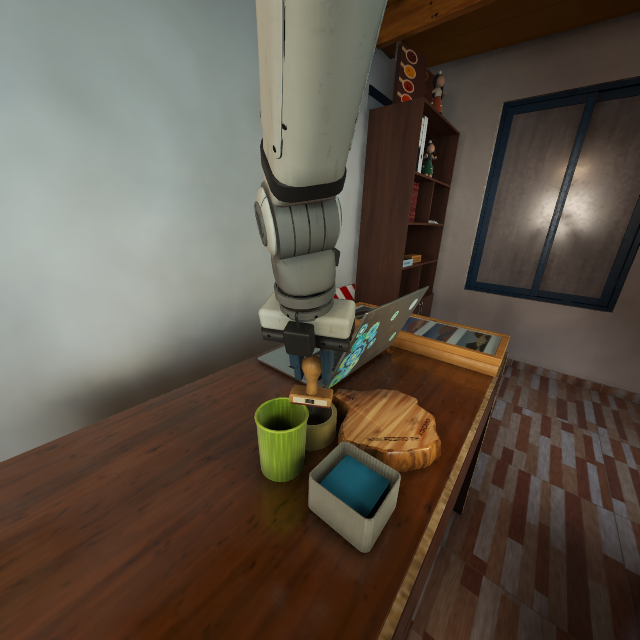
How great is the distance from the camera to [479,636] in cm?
81.7

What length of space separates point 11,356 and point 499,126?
305.6 cm

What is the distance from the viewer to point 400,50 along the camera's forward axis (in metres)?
1.654

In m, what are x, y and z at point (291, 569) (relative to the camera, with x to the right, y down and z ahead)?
(-0.033, 0.292, 0.325)

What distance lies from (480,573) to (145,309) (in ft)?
5.081

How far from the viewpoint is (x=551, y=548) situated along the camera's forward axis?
104.9 centimetres

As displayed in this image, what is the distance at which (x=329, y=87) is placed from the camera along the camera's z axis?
0.141 meters

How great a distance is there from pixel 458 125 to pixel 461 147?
6.65 inches

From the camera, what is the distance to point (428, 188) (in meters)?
2.089

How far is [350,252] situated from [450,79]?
1.619 meters

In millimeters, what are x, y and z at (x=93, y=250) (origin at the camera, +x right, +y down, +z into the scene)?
(-747, -229, 916)

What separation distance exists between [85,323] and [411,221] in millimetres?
1880

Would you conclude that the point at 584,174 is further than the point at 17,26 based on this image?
Yes

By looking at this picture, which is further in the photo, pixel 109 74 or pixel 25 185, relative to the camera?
pixel 109 74

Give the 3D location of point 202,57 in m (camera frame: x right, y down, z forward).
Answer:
(-0.435, -0.972, 1.028)

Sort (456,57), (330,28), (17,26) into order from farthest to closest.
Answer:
(456,57)
(17,26)
(330,28)

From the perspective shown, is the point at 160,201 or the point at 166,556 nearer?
the point at 166,556

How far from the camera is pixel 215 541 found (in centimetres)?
35.0

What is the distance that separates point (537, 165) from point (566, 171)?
186mm

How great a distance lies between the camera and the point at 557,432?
64.98 inches

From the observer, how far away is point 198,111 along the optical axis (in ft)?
3.479

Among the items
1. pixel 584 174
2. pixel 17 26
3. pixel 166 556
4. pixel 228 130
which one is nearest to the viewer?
pixel 166 556

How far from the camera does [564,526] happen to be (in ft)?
3.702
